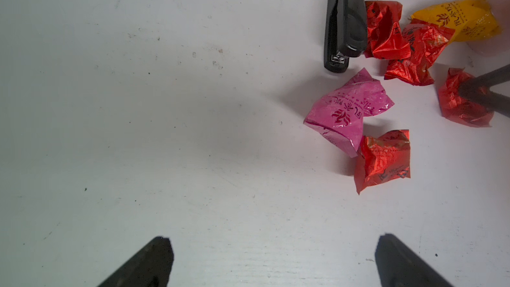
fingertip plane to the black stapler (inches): 7
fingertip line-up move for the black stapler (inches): right by 3 and up by 3
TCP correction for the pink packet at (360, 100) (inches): right by 3 and up by 1
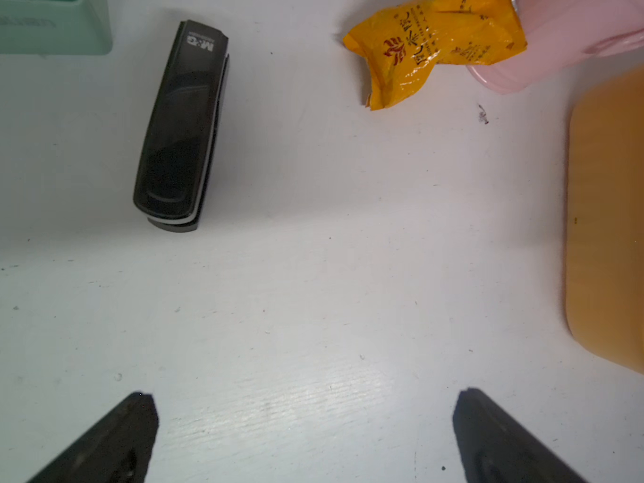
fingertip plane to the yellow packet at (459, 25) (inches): 6
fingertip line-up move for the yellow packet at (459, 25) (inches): right by 4 and up by 4
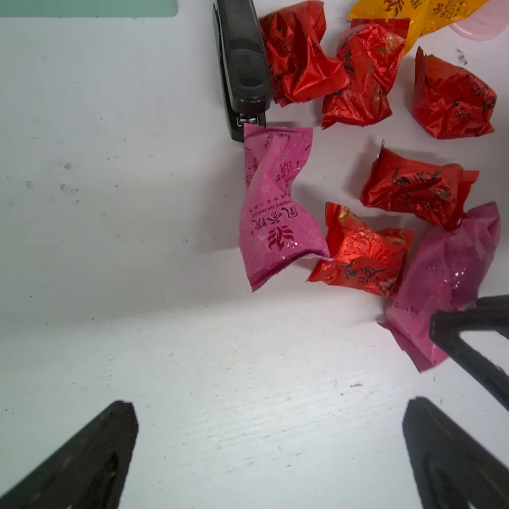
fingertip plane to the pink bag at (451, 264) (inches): 4
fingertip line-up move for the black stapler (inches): left by 1 and up by 5
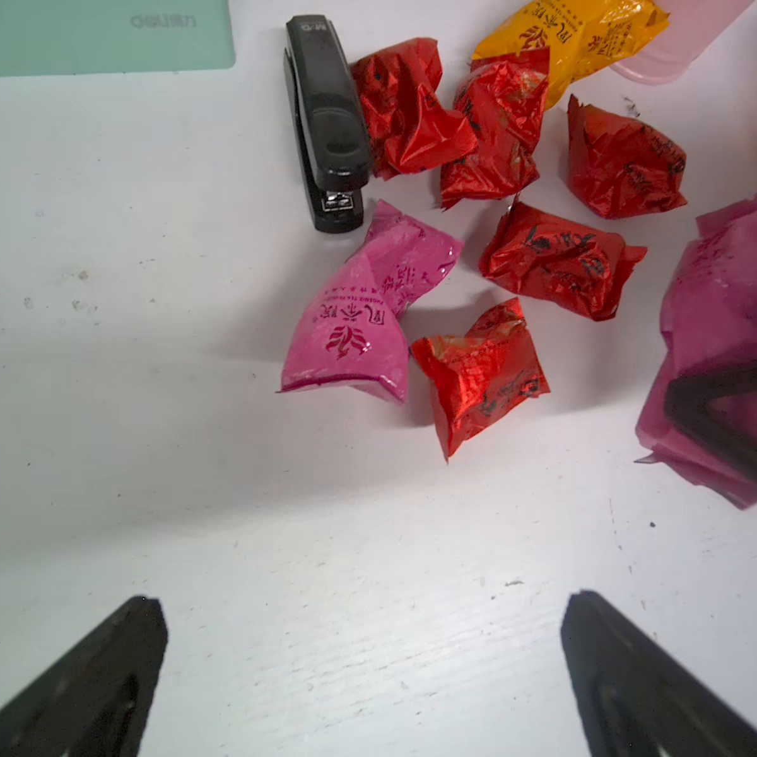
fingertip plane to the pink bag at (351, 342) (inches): 4
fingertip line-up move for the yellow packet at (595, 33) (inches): right by 5 and up by 6
